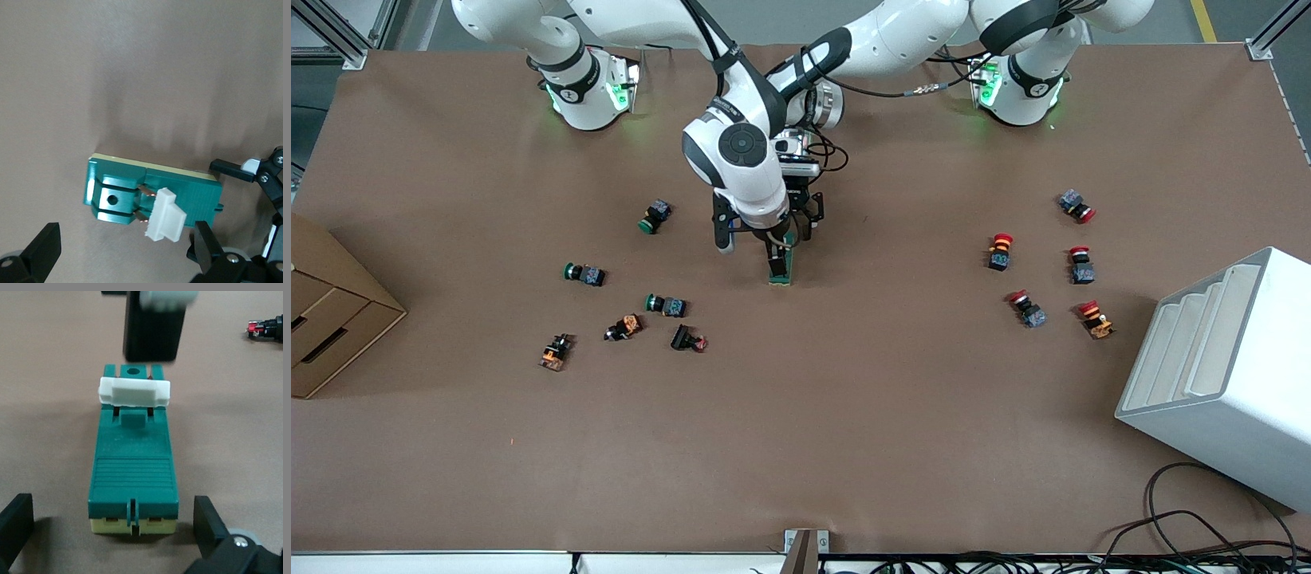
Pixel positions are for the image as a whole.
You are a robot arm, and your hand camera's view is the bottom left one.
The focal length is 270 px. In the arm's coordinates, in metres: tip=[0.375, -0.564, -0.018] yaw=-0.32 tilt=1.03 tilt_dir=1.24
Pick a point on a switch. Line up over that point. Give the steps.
Switch: pixel (131, 468)
Going straight down, the gripper lands at: (113, 511)
Offset right in the picture ~ 0.012 m
Offset up in the picture ~ 0.000 m
Picture right, in the arm's axes = (cos(yaw), sin(yaw)) = (cos(-0.32), sin(-0.32)) = (0.949, -0.315)
Picture up, in the arm's axes = (-sin(yaw), cos(yaw)) = (0.315, 0.949)
Move = offset right * picture right + offset up * picture up = 0.012 * (0.949, -0.315) + 0.000 * (0.315, 0.949) = (0.011, -0.004) m
Target = tip + move = (0.375, -0.564) + (0.011, -0.004) = (0.386, -0.568) m
Length of the move = sqrt(0.011**2 + (-0.004)**2) = 0.012 m
Already lined up (within 0.02 m)? 0.012 < 0.02, so yes
